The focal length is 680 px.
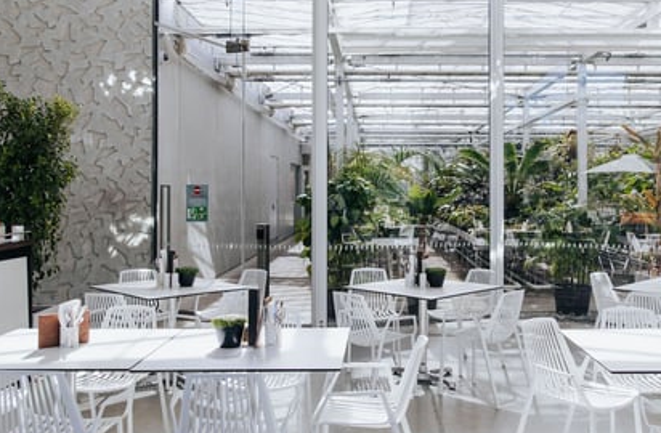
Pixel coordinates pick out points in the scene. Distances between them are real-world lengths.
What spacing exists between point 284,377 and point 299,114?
3.88m

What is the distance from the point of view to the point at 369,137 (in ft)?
23.1

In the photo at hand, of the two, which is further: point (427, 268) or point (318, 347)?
point (427, 268)

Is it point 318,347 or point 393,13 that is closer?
point 318,347

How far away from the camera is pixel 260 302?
3.72 meters

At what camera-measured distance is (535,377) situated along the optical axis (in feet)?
12.6

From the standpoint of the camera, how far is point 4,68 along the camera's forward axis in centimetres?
758

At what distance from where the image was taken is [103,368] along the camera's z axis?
3316mm

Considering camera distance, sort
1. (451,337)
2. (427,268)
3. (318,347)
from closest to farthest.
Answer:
(318,347), (427,268), (451,337)

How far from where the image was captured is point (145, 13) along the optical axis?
7.56 metres

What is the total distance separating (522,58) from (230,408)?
5.19 metres

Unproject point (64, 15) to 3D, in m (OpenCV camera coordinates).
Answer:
(-2.88, -2.20, 7.58)

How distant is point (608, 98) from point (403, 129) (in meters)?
2.15

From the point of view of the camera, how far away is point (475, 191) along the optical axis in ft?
23.1

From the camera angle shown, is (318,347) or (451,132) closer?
(318,347)

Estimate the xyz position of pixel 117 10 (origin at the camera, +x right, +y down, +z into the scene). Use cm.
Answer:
(-231, -226, 756)

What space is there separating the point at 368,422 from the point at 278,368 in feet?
1.77

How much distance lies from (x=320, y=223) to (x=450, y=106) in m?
1.82

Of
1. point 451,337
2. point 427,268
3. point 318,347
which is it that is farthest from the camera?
point 451,337

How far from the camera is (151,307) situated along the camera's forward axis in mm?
5113

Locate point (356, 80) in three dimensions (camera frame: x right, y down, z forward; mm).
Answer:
(283, -1438, 7166)

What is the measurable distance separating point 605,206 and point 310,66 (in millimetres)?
3396

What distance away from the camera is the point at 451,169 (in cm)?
702
